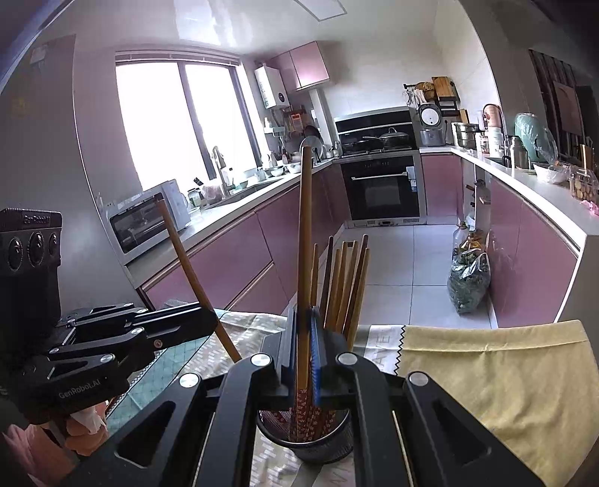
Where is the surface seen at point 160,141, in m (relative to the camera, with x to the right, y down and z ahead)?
(-0.996, -0.839, 1.258)

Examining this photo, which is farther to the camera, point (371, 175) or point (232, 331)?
point (371, 175)

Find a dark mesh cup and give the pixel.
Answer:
(304, 441)

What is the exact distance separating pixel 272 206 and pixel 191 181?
757 mm

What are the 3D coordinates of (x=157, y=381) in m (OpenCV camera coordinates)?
(-0.265, 0.227, 0.321)

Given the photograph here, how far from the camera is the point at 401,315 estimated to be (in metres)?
1.253

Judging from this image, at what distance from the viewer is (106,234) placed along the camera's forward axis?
0.472 m

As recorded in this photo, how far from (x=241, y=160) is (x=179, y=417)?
2.364 meters

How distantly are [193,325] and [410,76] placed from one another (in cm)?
294.5

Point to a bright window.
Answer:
[175,123]

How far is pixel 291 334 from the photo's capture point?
9.8 centimetres

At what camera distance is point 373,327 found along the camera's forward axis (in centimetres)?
32.2

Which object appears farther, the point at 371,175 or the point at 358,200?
the point at 358,200

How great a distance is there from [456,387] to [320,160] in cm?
229.5

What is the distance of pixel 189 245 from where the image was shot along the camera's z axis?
2.729ft

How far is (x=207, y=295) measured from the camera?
90.5 centimetres

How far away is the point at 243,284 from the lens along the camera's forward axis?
43.46 inches

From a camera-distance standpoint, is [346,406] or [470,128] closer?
[346,406]

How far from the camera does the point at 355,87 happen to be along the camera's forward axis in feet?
6.844
